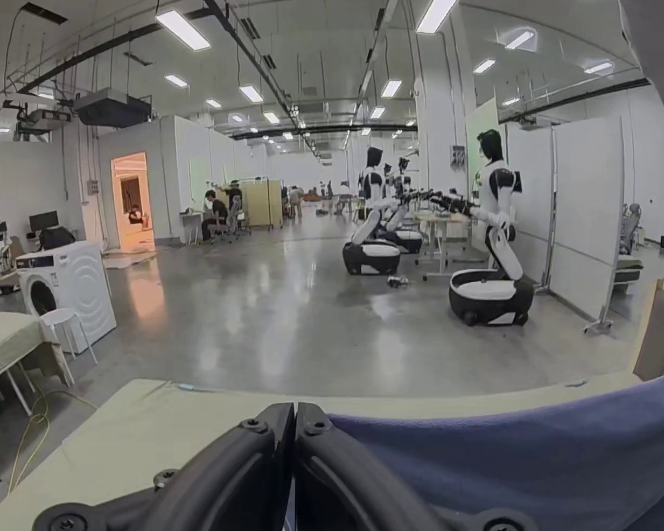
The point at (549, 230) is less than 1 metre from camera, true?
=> no
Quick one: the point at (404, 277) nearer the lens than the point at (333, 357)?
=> no
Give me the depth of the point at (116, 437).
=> 0.63 metres
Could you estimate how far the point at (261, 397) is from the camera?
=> 0.89 metres
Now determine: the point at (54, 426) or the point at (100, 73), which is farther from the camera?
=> the point at (100, 73)
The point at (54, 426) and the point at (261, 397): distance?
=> 1.40 metres
